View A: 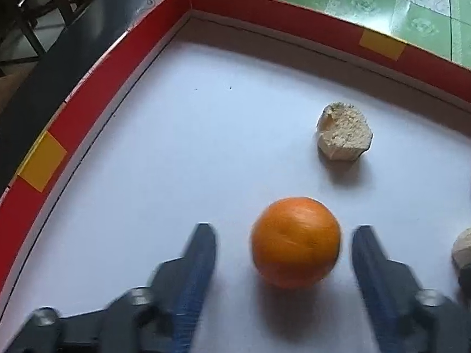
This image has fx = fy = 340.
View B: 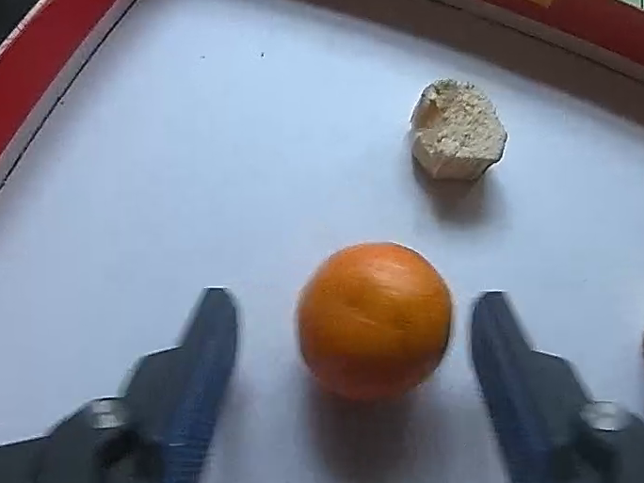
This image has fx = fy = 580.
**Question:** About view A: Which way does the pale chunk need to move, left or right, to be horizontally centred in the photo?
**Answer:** Left

